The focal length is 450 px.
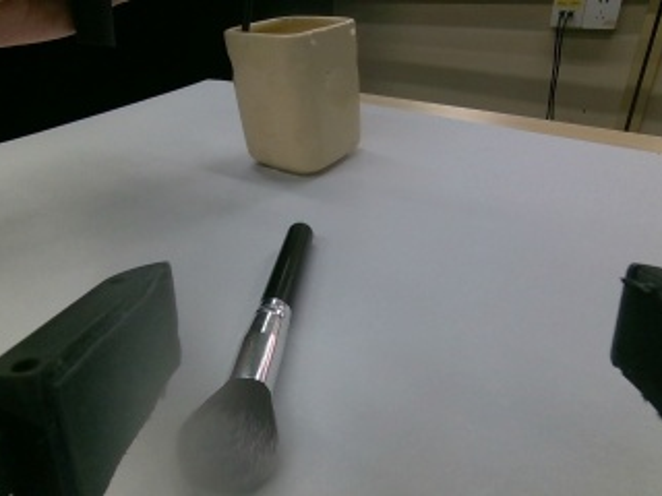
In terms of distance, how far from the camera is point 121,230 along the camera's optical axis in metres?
0.323

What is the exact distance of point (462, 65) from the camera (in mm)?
1467

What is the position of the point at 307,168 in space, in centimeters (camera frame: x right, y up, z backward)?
(-1.8, 6.3, -36.0)

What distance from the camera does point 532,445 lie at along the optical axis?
0.530ft

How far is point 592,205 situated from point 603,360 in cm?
14.2

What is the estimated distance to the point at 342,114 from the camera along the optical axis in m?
0.361

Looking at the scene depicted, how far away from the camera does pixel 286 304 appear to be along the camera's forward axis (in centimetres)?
22.0

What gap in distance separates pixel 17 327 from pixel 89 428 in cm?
22.7

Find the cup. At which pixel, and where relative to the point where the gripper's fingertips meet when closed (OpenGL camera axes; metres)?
(296, 94), offset (-0.039, 0.118, -0.214)

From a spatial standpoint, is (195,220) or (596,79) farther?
(596,79)

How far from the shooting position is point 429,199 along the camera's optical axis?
12.62 inches

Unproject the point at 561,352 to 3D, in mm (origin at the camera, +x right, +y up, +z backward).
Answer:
(103, -47, -195)

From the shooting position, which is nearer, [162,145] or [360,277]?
[360,277]

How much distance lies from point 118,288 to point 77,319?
1.0 cm

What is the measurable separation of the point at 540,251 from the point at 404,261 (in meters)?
0.080

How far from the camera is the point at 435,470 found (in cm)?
15.8

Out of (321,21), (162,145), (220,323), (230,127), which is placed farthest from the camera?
(230,127)

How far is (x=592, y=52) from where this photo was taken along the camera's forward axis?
1230 mm
